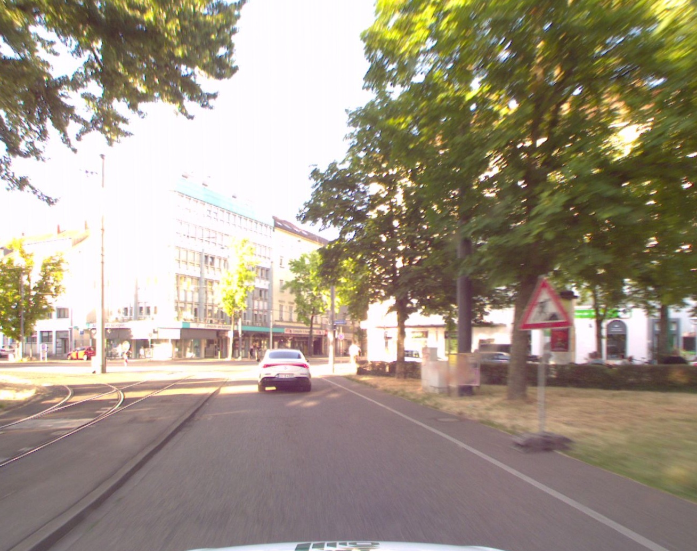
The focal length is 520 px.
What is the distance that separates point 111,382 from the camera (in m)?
20.1

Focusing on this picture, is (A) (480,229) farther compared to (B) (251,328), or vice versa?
(B) (251,328)

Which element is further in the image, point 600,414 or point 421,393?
point 421,393

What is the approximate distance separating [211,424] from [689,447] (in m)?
7.91

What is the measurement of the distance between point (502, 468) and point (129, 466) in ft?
15.3

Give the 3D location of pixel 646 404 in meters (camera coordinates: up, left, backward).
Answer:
(-2.69, -6.23, -10.80)

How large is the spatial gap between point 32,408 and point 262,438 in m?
6.96

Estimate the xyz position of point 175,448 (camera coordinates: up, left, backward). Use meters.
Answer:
(-2.62, 2.66, -7.55)

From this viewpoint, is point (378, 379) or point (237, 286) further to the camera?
point (237, 286)

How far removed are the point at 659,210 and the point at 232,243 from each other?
163 feet

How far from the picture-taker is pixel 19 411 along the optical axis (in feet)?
36.6

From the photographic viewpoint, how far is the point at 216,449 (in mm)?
7388

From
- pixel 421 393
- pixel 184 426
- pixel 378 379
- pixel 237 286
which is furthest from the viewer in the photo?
pixel 237 286

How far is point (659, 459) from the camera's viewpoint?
6329 mm

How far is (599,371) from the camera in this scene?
16.3 metres

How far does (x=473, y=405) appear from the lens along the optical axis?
11.7 meters

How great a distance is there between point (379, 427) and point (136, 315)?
53259 millimetres

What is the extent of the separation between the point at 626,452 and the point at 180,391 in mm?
13043

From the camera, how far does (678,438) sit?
279 inches

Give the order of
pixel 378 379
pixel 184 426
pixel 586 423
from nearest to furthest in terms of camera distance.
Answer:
pixel 586 423, pixel 184 426, pixel 378 379

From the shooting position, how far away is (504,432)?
8.58 m

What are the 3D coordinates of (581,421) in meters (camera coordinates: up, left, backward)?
(-2.62, -4.19, -9.23)

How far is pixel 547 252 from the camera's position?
10.8 m
